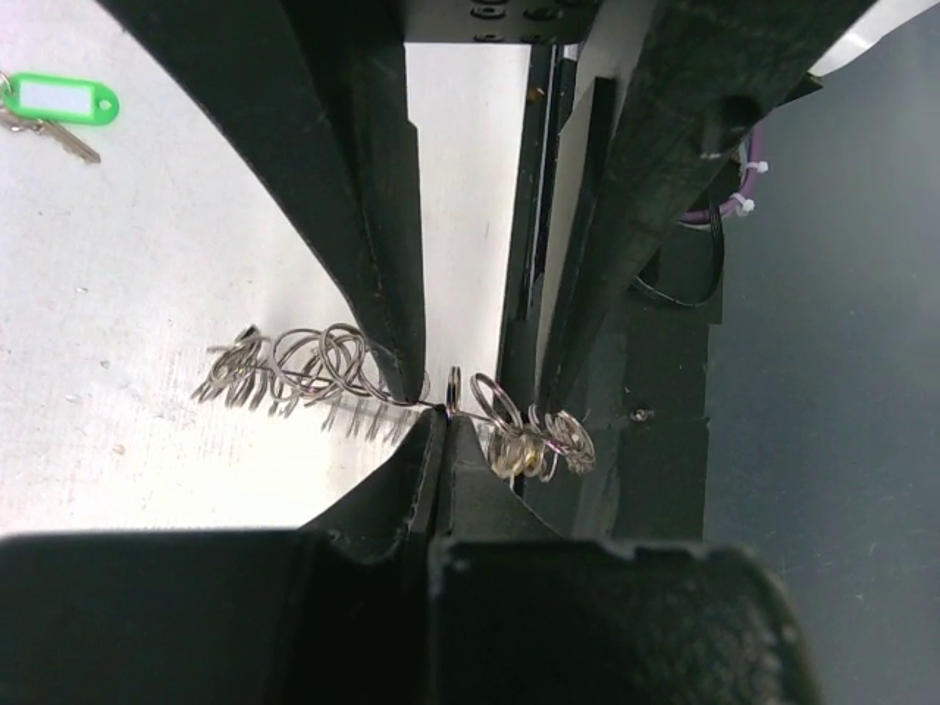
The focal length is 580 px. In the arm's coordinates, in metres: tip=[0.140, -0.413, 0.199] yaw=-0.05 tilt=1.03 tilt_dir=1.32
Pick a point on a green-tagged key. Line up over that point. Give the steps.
Green-tagged key: at (37, 96)
Where the gripper would land: (360, 425)
Error right in the image ~ -0.163 m
Error up in the image ~ 0.158 m
Image right, in the arm's axes = (cos(yaw), sin(yaw)) = (cos(-0.05), sin(-0.05)) = (0.999, -0.050)
Image up, in the arm's axes = (-sin(yaw), cos(yaw)) = (0.050, 0.999)
Move = error right * image right + error up * image up = -0.163 * (0.999, -0.050) + 0.158 * (0.050, 0.999) = (-0.155, 0.166) m
New position = tip + move = (0.140, -0.413) + (-0.155, 0.166) = (-0.015, -0.247) m
Length of the move = sqrt((-0.155)**2 + 0.166**2) = 0.227 m
Already lined up (within 0.02 m)? 0.227 >= 0.02, so no
